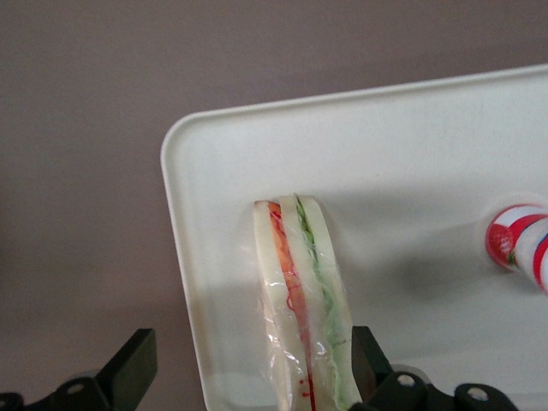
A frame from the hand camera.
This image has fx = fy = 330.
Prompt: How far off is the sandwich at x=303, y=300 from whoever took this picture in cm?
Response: 19.1

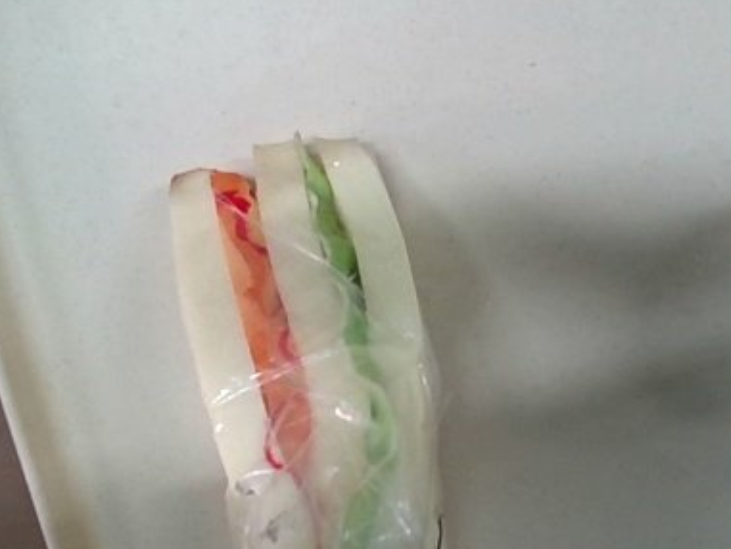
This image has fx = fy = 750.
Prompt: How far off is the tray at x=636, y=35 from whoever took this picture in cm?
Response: 18.4

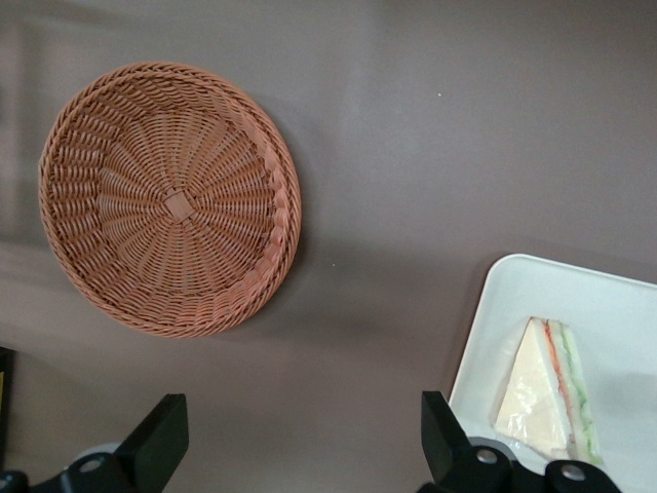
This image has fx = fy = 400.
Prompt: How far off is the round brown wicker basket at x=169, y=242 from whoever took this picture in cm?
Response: 47.3

